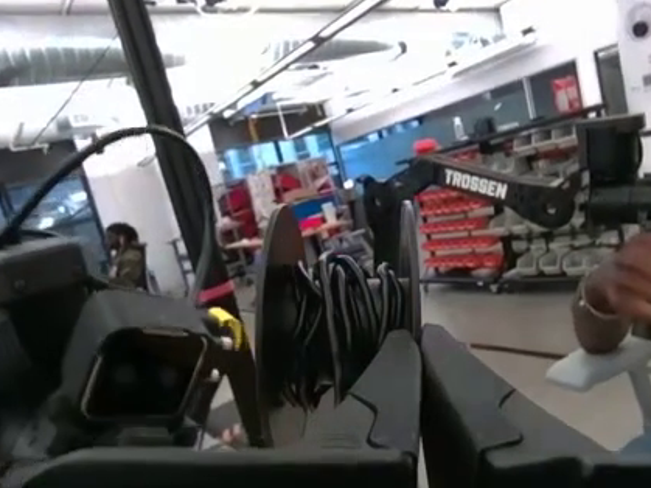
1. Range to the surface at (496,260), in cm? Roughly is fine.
388
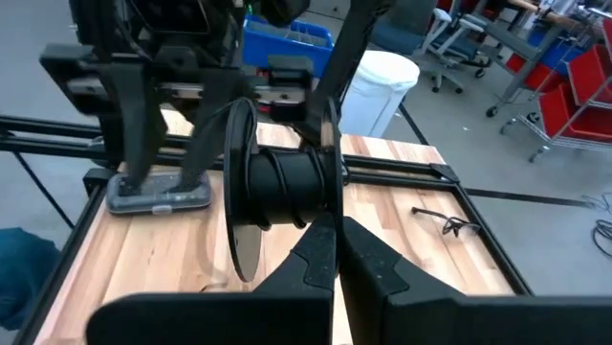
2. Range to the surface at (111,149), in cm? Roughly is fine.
54
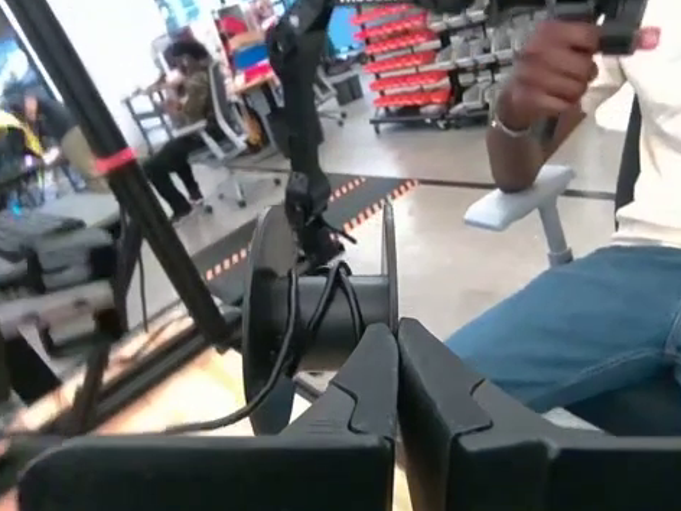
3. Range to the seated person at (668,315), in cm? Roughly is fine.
63
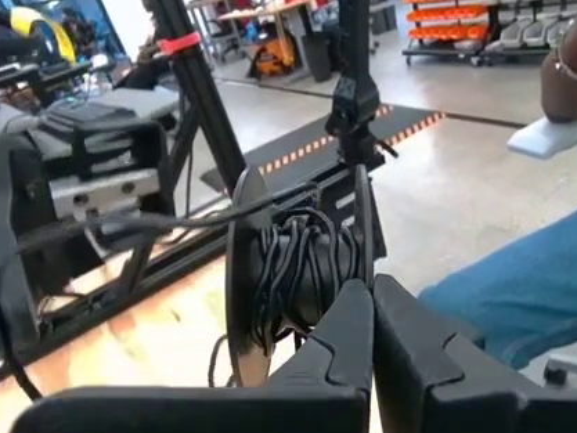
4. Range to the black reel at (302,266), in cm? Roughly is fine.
13
